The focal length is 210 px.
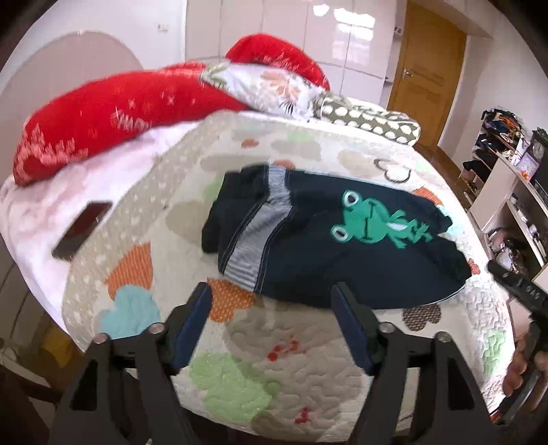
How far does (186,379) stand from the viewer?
158mm

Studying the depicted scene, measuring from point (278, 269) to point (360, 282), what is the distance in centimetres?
10.6

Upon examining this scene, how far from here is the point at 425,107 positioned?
1898 millimetres

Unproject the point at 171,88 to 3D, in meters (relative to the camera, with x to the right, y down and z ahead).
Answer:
(-0.313, -0.441, 0.493)

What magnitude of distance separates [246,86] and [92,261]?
0.662m

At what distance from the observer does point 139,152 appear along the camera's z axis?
0.474 m

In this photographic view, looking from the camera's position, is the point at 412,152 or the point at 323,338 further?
the point at 412,152

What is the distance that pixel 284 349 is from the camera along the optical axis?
0.623 feet

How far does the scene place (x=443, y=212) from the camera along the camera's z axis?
0.361 meters

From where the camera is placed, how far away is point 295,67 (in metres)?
0.706

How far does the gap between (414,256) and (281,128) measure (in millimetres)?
484

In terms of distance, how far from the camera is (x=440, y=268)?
250mm

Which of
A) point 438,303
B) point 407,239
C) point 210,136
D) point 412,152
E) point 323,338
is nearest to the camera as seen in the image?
point 323,338

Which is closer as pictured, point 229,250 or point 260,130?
point 229,250

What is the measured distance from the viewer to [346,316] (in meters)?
0.085

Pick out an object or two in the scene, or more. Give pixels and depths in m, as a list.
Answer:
- patterned quilted bedspread (308,377): 0.172 m
- grey striped waistband (253,236): 0.261 m

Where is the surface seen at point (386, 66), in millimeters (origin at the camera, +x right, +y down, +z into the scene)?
(1100, -1578, 1341)

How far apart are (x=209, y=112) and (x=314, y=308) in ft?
2.177
